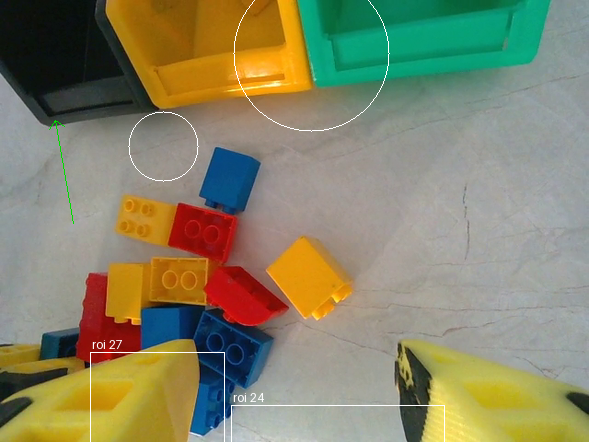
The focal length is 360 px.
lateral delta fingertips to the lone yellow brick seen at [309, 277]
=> 0.9 cm right
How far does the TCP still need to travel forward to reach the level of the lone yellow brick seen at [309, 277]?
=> 10.8 cm
